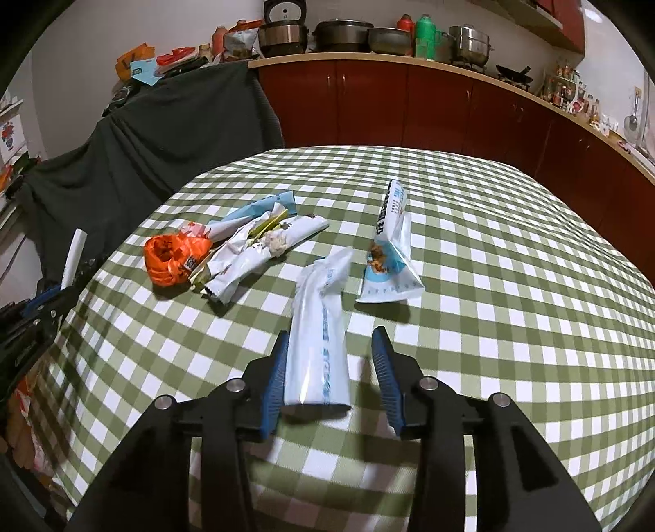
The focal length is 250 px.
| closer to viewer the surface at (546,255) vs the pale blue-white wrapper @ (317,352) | The pale blue-white wrapper @ (317,352). |
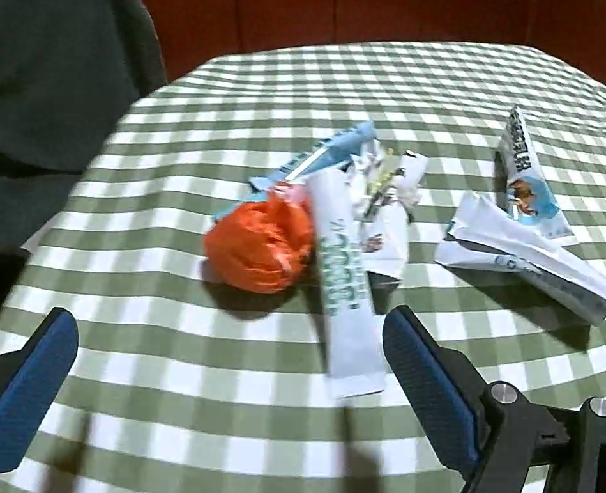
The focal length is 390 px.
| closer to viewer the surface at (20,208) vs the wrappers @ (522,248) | The wrappers @ (522,248). |
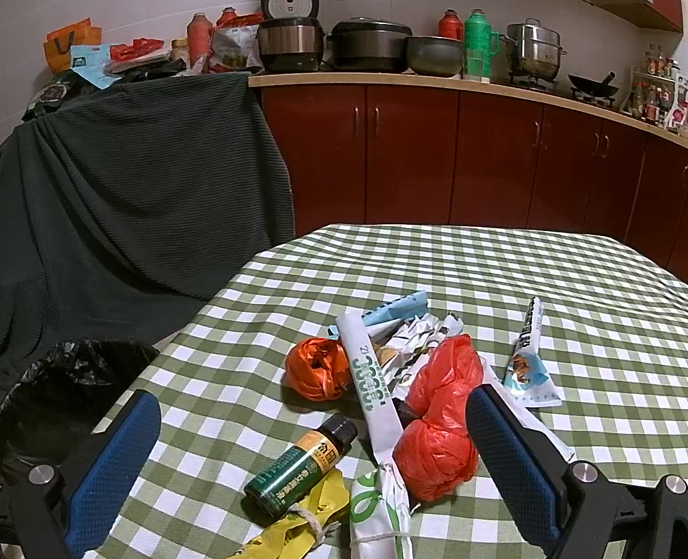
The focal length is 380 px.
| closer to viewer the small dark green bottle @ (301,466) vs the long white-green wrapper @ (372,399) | The small dark green bottle. |
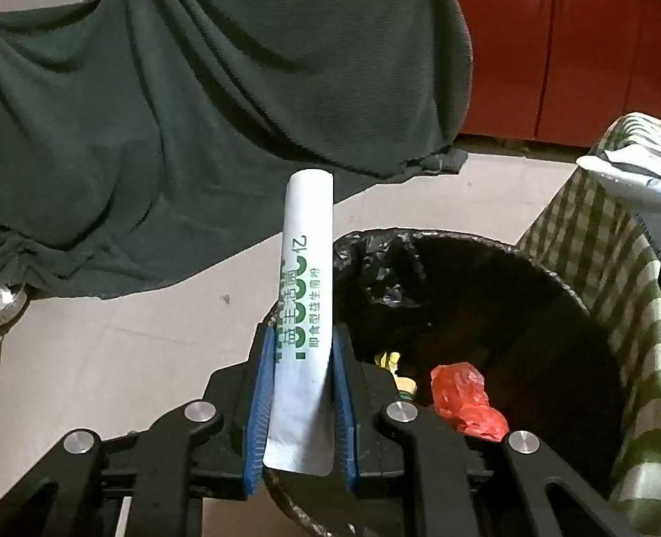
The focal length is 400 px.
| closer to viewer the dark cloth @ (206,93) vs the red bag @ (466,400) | The red bag. |
